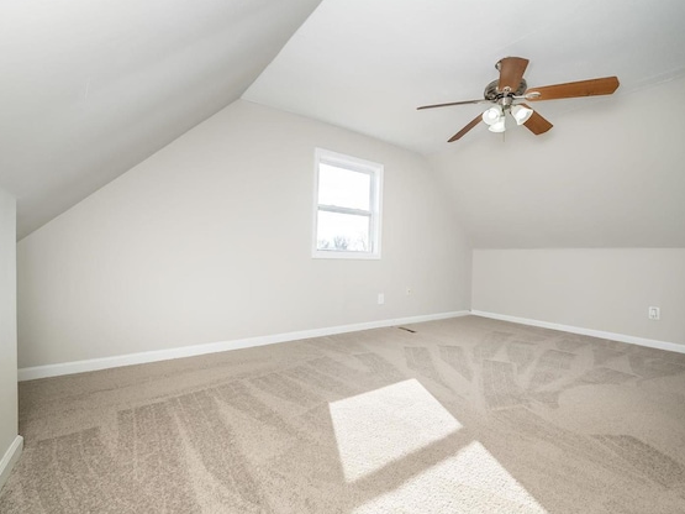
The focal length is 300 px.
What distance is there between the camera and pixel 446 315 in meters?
4.66

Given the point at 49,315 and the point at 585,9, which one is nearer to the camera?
the point at 585,9

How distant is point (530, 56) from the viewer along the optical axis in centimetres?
212

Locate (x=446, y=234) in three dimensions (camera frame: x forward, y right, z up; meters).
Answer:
(4.70, 1.65, 0.36)

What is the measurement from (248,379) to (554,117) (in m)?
3.67

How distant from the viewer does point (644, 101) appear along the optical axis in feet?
8.19

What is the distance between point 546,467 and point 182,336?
105 inches

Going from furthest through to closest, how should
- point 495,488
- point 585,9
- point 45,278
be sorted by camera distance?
point 45,278
point 585,9
point 495,488

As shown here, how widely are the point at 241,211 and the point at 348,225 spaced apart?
138 cm

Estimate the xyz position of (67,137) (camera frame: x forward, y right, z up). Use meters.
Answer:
(1.22, -1.11, 0.48)

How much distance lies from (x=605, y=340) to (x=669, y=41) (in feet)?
9.86

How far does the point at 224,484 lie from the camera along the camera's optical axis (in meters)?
1.18

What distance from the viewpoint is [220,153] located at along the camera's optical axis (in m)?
2.81

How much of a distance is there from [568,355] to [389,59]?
313cm

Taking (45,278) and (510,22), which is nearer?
(510,22)

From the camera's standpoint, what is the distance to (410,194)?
4.23 m

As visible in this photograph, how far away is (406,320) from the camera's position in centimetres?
418

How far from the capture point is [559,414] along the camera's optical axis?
1743 millimetres

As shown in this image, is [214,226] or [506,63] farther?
[214,226]

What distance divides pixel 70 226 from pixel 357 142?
2.89 metres

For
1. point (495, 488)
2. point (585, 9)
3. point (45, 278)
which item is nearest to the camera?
point (495, 488)

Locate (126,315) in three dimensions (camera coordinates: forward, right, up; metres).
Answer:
(2.44, -1.74, -0.47)

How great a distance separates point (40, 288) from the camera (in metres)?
2.18
